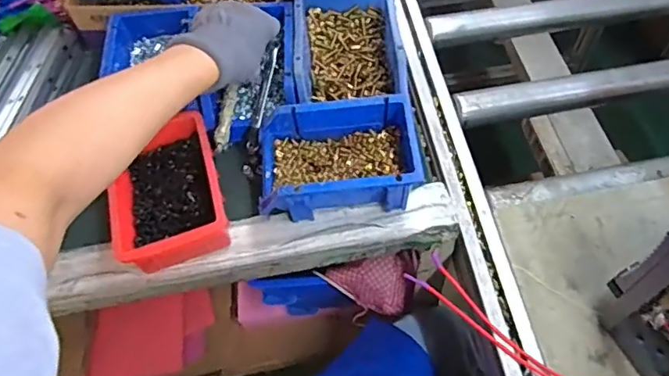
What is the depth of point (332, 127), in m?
0.503
